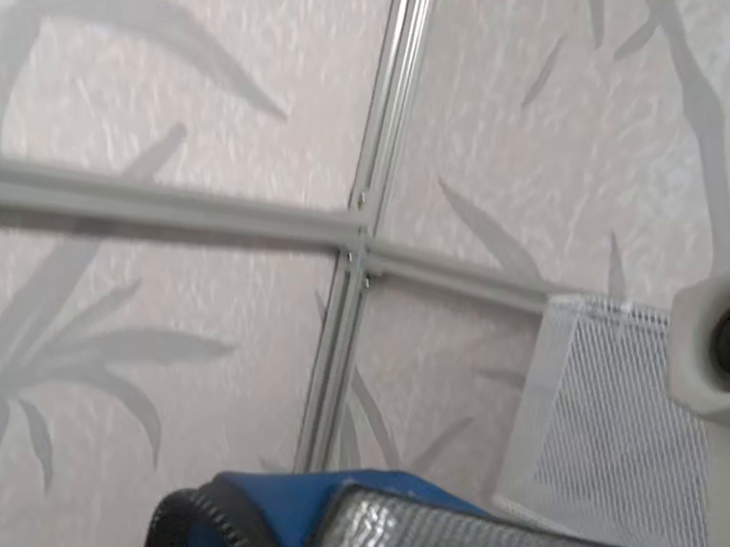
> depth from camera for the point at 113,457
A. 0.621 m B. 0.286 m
A
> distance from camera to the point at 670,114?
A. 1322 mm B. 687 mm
B
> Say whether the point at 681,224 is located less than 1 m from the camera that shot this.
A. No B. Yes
B
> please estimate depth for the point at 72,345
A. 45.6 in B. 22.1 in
B
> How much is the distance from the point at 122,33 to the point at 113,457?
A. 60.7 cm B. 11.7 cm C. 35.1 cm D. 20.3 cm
C
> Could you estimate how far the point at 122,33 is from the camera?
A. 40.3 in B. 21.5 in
B
